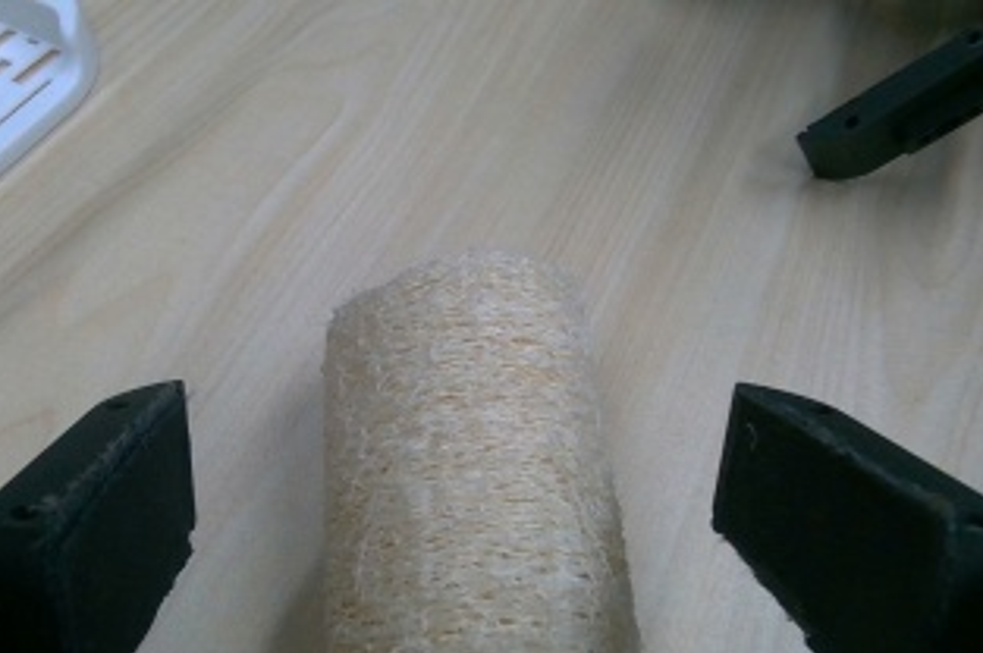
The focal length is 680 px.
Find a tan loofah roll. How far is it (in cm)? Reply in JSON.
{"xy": [482, 623], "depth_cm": 8.6}
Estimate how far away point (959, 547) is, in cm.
6.1
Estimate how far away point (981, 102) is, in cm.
15.6
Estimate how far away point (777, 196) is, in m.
0.184
